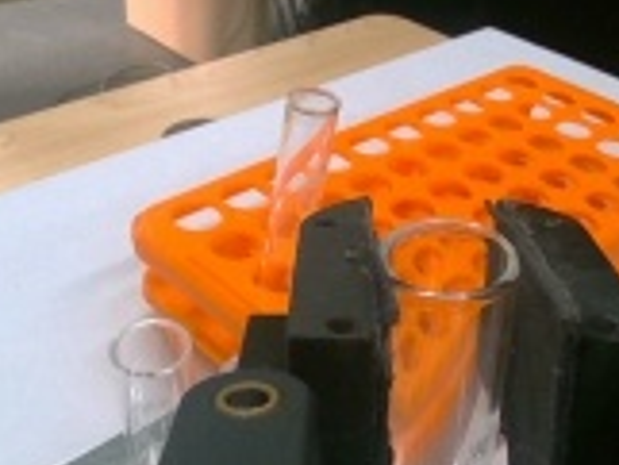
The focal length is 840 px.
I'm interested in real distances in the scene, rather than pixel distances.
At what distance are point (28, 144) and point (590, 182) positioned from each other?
306 mm

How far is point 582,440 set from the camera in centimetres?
7.5

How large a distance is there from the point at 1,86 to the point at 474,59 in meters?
1.687

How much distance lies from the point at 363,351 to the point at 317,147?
0.559 ft

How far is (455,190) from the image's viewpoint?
0.332 meters

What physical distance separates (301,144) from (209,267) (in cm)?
6.2

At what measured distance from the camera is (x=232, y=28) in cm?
196.0

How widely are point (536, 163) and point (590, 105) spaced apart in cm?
7.4

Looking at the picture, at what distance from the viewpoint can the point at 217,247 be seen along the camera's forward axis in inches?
11.55

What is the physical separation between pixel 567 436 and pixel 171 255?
221 millimetres

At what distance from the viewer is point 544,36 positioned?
51.76 inches

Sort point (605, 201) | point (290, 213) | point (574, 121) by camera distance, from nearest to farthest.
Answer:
point (290, 213), point (605, 201), point (574, 121)

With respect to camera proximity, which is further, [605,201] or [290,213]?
[605,201]

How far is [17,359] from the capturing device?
30.7cm

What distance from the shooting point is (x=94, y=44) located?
7.361 ft

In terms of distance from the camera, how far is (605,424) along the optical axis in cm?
7.5

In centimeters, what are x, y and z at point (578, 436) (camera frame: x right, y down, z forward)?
(2.5, 1.9, 7.5)

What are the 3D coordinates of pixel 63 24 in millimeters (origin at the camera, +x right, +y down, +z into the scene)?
(-672, -569, 2348)

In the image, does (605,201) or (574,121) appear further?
(574,121)

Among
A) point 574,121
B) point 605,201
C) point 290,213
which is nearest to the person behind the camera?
point 290,213

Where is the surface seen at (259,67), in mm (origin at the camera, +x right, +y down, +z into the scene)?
(-33, -113, 580)

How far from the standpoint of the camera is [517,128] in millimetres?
384
